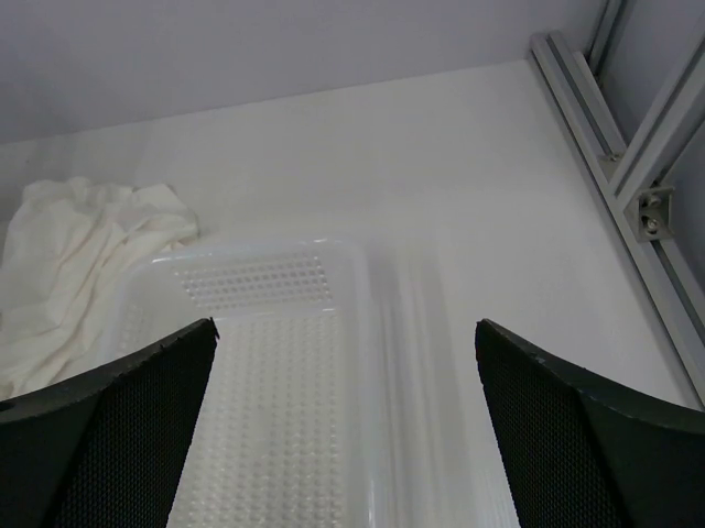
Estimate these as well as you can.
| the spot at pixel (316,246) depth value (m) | 0.433 |
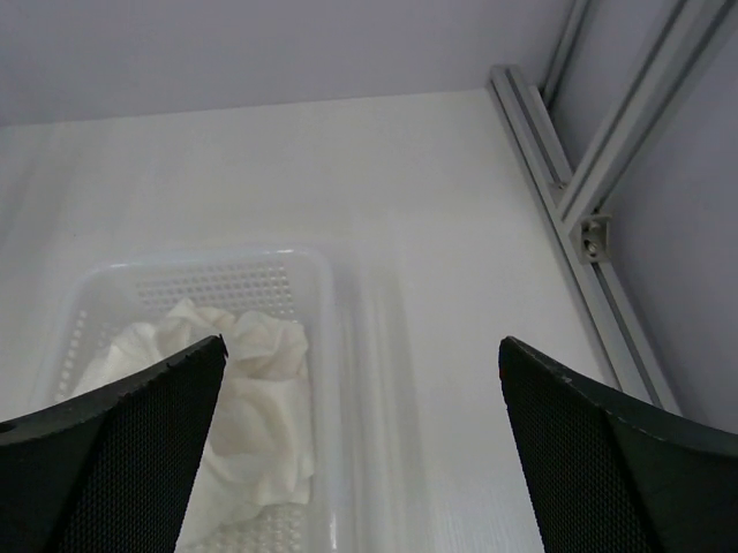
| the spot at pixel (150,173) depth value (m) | 0.656 |
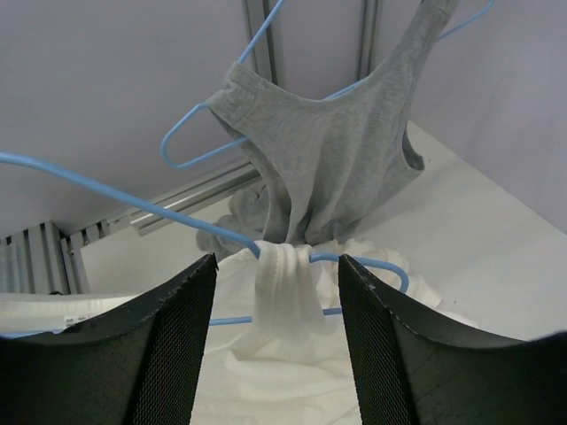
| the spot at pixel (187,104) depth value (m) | 0.620 |
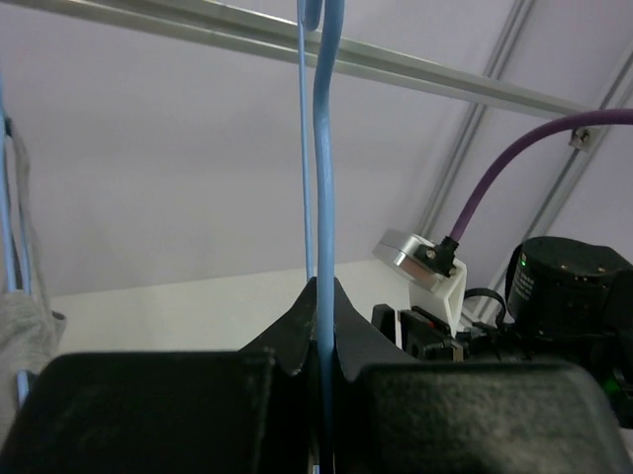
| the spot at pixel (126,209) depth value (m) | 0.638 |
